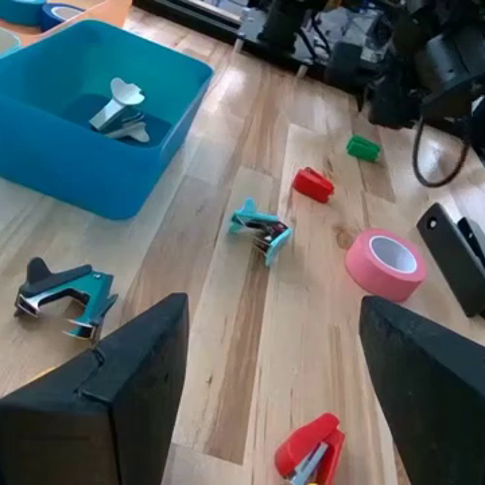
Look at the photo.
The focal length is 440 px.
Tell me the sideways distance I'd have to cover to line up with the stapler remover at x=120, y=109. A rough figure will do. Reply in plain English. Around 11 cm to the left.
how far forward along the approach axis is the stapler remover at x=120, y=109 relative to the finger tips
A rough figure will do. Reply in plain English. 29 cm or so.
Gripper-frame vertical error to the stapler remover at x=120, y=109? A rough figure will do. Reply in plain English. Looks like 4 cm up.
